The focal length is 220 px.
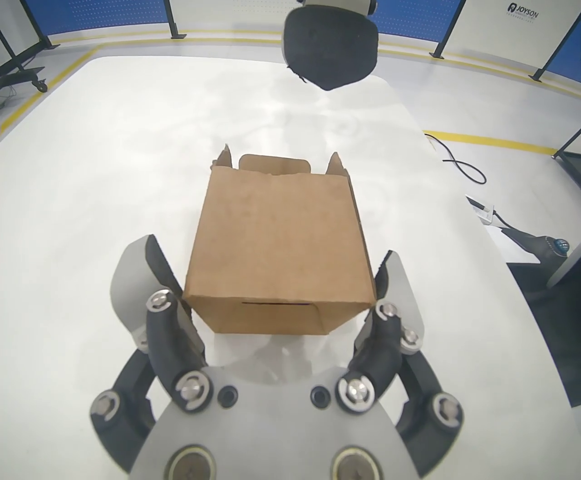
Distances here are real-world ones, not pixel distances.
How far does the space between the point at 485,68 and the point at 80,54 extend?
14.720ft

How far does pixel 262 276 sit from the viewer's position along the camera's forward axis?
0.093m

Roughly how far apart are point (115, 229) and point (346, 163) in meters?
0.260

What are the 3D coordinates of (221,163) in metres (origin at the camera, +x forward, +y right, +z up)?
(0.135, -0.035, 0.050)

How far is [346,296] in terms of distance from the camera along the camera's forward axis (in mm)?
91

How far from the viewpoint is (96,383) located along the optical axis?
0.426 feet

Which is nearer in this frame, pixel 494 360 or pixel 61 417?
pixel 61 417

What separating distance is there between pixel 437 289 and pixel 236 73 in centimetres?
45.2

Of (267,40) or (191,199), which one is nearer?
(191,199)

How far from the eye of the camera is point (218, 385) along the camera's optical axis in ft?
0.192

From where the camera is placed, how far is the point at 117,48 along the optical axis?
204.8 cm

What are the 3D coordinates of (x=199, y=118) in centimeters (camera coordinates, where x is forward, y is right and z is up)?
(29.6, -10.9, 17.5)

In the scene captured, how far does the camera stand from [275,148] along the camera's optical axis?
27.2 cm

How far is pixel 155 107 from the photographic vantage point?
0.304 meters

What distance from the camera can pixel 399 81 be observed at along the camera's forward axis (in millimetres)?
1833

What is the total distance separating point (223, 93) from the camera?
0.338 metres

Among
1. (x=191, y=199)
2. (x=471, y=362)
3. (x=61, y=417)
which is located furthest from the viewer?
(x=191, y=199)

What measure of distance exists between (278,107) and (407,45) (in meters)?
3.204

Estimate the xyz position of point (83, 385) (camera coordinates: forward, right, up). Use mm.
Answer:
(128, -124, -91)

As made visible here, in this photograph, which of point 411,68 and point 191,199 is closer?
point 191,199

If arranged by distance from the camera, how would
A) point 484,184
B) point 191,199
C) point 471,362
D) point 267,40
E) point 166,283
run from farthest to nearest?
point 267,40, point 484,184, point 191,199, point 471,362, point 166,283

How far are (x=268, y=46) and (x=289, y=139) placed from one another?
2686 millimetres

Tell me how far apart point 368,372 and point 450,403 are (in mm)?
27
